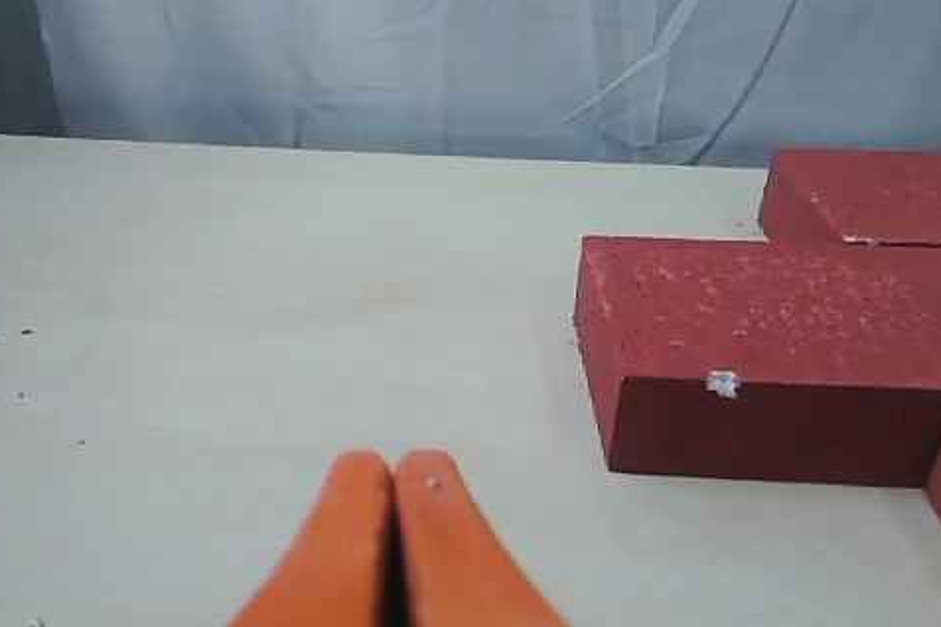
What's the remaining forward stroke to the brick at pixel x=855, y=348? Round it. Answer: roughly 26 cm
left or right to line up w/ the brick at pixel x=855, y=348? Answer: right
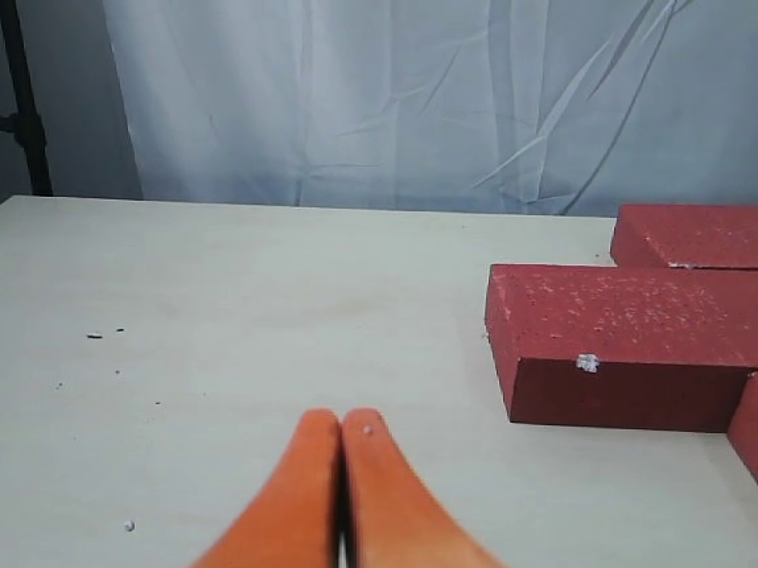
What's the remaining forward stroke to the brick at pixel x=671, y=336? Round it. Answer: roughly 26 cm
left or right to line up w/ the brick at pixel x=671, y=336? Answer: right
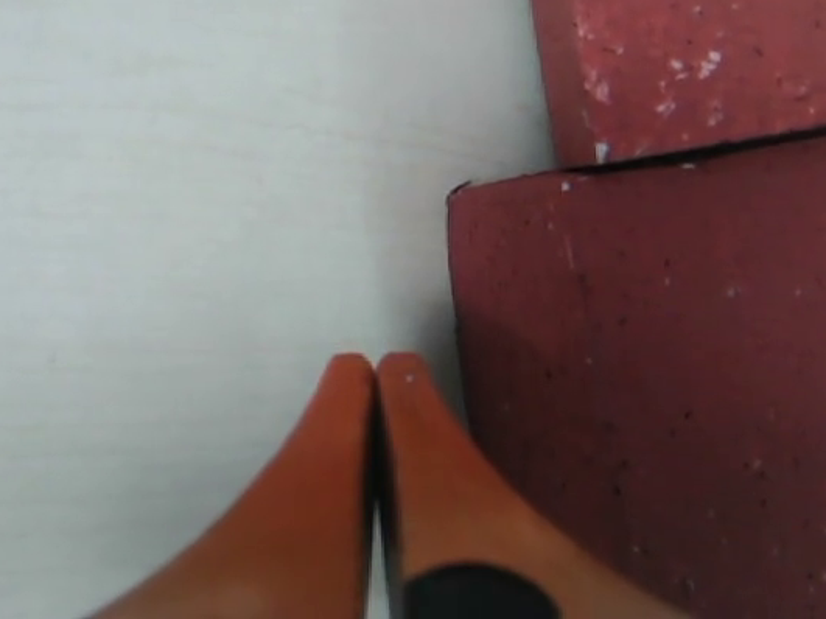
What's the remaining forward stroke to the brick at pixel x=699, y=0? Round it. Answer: roughly 3 cm
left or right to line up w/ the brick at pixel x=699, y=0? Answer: right
